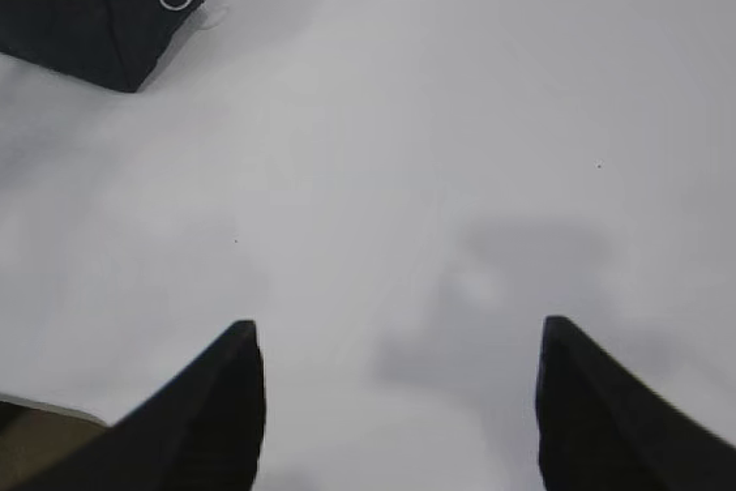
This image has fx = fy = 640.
Tell me the sideways distance I'd have to cover to line up with the bag @ 90,9.
That's 20.3 centimetres to the left.
Along the approach direction, how far must the gripper still advance to reach the bag @ 90,9?
36.9 centimetres from the fingertips.
wrist view, how much up or down to line the jaws with the bag @ 90,9?
The bag @ 90,9 is 2.6 centimetres up.
